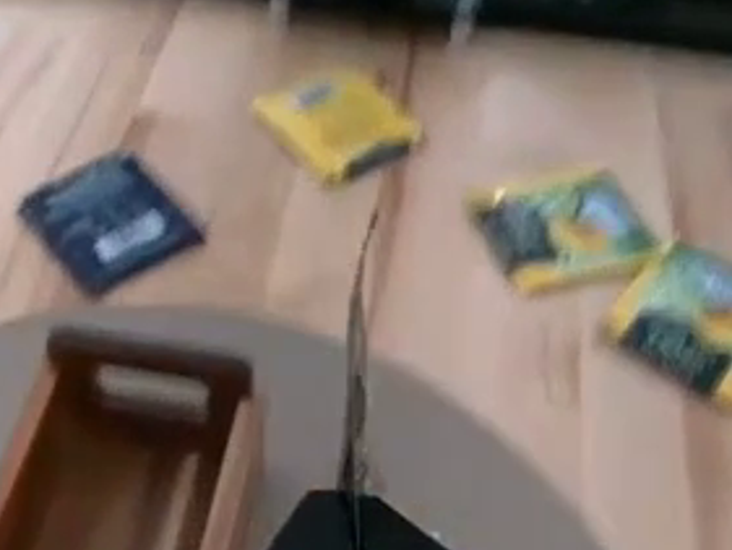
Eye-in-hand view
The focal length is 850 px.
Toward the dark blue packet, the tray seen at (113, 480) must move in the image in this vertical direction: up.
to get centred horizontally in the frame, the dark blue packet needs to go right.
